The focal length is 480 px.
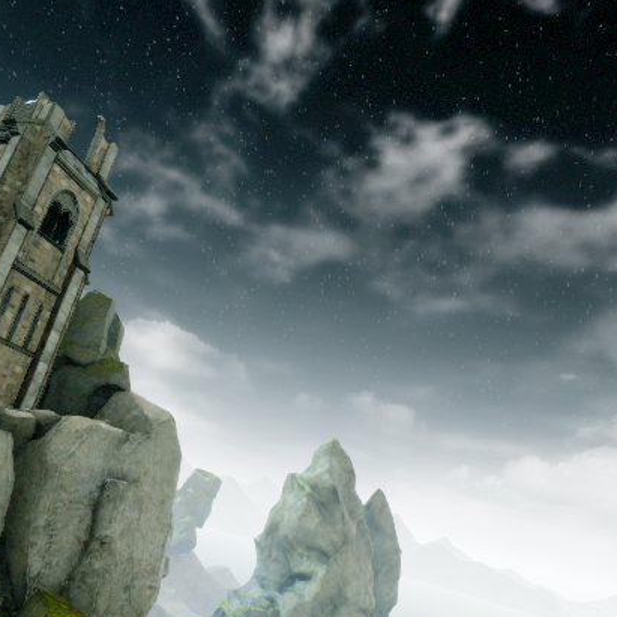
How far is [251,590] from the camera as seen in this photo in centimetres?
5896

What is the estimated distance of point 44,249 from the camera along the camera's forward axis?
22.8 meters

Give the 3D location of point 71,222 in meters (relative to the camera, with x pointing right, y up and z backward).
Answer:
(-12.80, 4.56, -24.48)

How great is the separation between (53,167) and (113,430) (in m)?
13.6

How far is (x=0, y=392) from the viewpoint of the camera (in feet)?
68.1

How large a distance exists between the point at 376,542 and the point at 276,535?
16.0m

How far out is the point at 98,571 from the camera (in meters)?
18.6

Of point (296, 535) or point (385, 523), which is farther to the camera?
point (385, 523)

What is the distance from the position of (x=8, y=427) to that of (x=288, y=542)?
2071 inches

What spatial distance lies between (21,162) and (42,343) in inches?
353

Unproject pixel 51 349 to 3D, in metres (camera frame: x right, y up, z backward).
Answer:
(-13.13, -2.10, -22.91)

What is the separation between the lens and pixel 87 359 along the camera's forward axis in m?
26.0

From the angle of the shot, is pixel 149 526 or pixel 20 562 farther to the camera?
pixel 149 526

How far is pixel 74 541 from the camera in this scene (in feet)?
60.1

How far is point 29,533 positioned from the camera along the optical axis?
1690cm

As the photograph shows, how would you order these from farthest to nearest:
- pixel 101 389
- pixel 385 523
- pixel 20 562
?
pixel 385 523, pixel 101 389, pixel 20 562

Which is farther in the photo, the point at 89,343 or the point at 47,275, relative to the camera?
the point at 89,343

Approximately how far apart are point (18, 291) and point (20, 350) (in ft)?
9.29

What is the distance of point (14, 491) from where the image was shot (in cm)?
1771

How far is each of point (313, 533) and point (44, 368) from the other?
4910 cm

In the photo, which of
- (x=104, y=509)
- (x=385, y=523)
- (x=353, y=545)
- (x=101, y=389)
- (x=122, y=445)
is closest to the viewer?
(x=104, y=509)

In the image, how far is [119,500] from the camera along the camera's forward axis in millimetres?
19790

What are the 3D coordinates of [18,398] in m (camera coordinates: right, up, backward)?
(-14.09, -4.40, -21.53)
